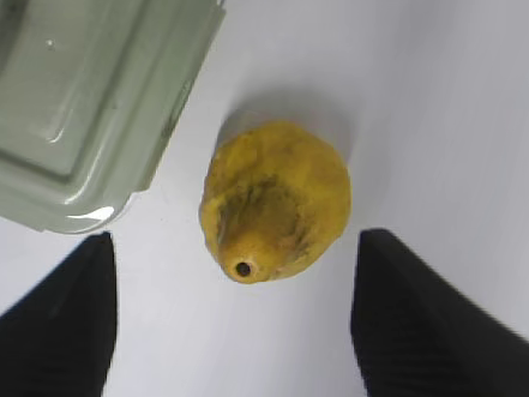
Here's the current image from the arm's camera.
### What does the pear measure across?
67 mm

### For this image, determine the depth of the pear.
232 mm

